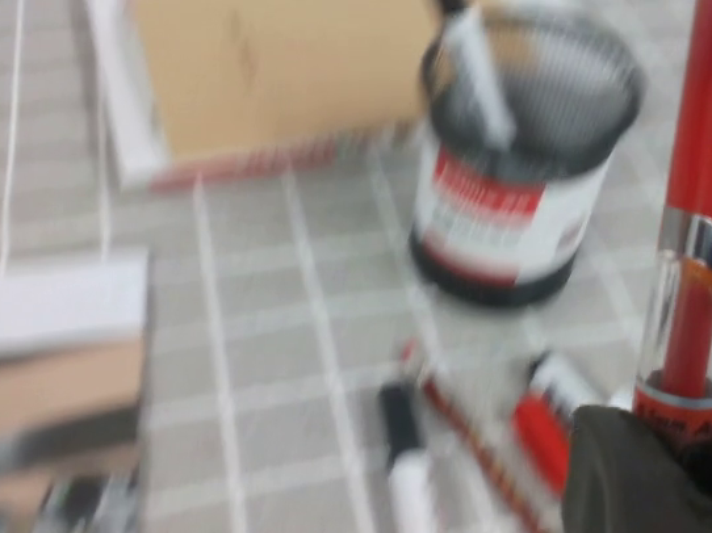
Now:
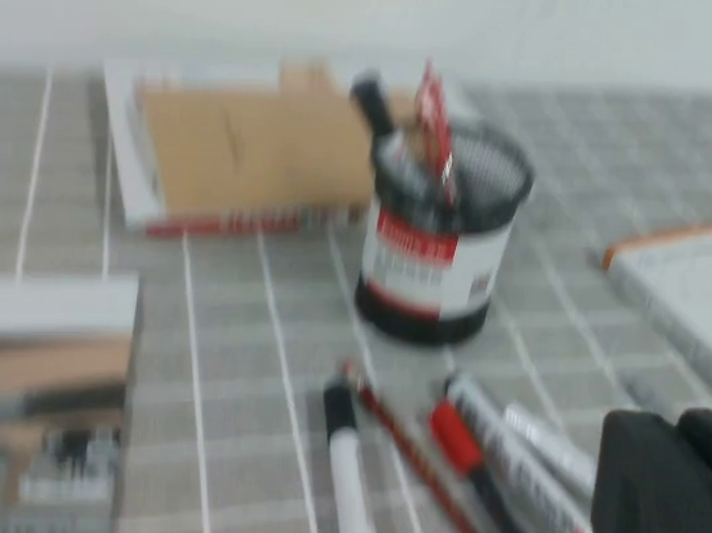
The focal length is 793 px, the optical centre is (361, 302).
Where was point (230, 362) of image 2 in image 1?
[262, 360]
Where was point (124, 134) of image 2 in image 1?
[109, 55]
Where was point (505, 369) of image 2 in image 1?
[606, 335]
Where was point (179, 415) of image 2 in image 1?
[205, 441]
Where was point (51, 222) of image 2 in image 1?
[37, 184]
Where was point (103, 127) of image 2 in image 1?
[88, 42]
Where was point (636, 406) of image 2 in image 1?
out of view
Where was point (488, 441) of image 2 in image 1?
hidden
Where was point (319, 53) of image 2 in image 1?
out of view
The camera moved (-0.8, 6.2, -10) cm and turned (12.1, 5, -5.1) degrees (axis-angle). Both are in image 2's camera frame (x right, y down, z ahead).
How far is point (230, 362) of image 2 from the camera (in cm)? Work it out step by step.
In image 1: (262, 360)
Lens distortion: small
With the camera's turn undone = (262, 360) rotated by (-12.1, -5, 5.1) degrees = (173, 523)
Shift in y = 523 - 362 = 161 px
Pixels from centre = 523 - 302 = 221 px
Depth = (focal length * move down - pixels from centre * move ahead) / shift = (793 * 6.2 - 221 * (-10)) / 161 = (4916.6 - (-2210)) / 161 = 7126.6 / 161 = 44.3 cm
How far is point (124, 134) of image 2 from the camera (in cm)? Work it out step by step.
In image 1: (109, 55)
Lens distortion: small
With the camera's turn undone = (109, 55) rotated by (-12.1, -5, 5.1) degrees = (59, 201)
Shift in y = 201 - 134 = 67 px
Pixels from centre = 201 - 302 = -101 px
Depth = (focal length * move down - pixels from centre * move ahead) / shift = (793 * 6.2 - (-101) * (-10)) / 67 = (4916.6 - 1010) / 67 = 3906.6 / 67 = 58.3 cm
